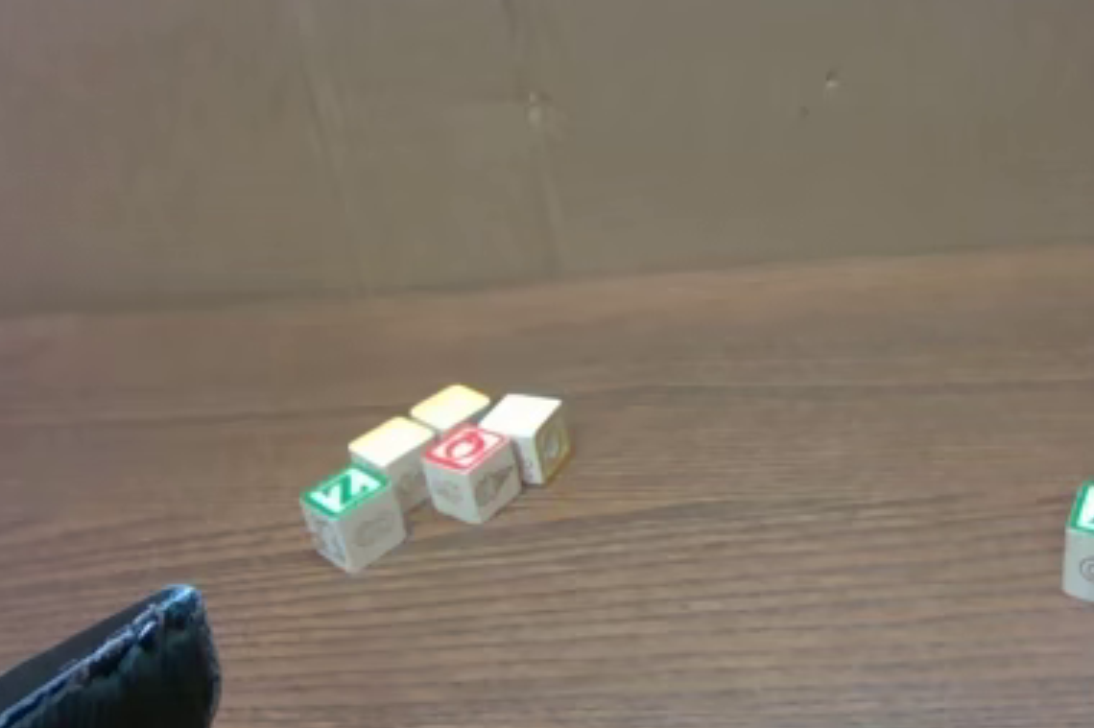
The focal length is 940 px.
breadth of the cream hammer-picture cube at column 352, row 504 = 1.5 inches
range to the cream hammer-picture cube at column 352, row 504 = 15.5 inches
